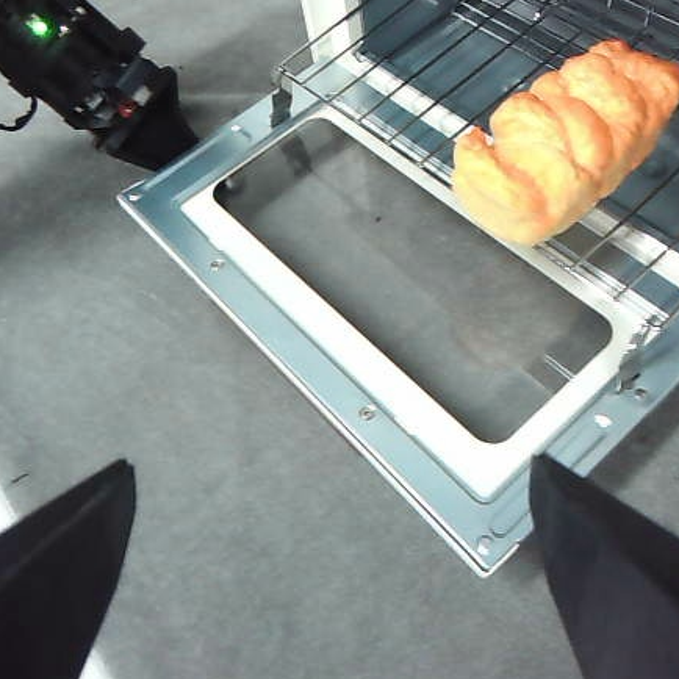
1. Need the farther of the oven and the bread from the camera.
For the oven versus the bread, the deeper object is the oven.
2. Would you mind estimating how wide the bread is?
Side to side, the width of the bread is about 0.057 m.
